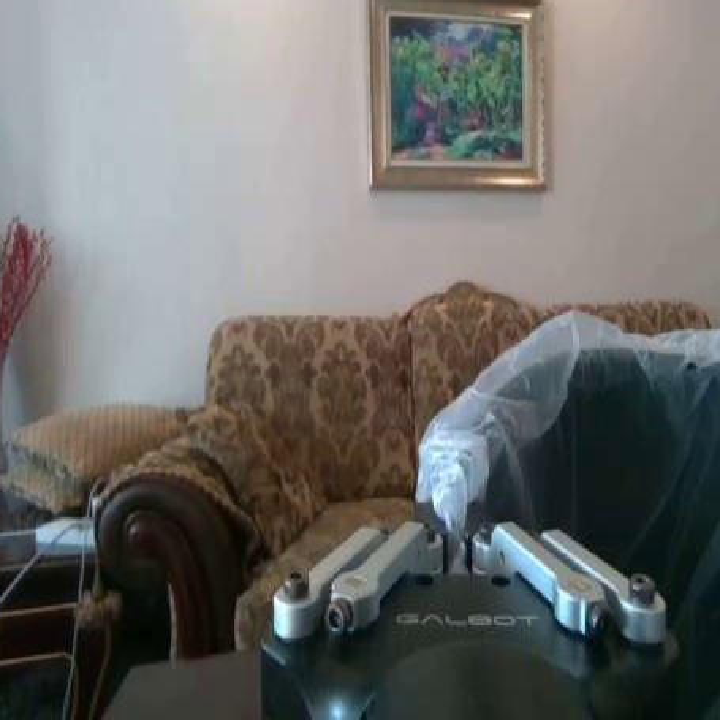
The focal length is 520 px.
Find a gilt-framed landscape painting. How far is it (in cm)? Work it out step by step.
Position in the image: (458, 56)
Opposite edges: (371, 87), (541, 87)
Span in pixels = 541 − 371 = 170 px
Actual span ≈ 77.6 cm
Depth = focal length × actual span ÷ span in pixels = 520 × 77.6 ÷ 170 = 237.4 cm
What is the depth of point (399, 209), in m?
2.267
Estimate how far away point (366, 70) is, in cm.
222.5
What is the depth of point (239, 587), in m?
1.298
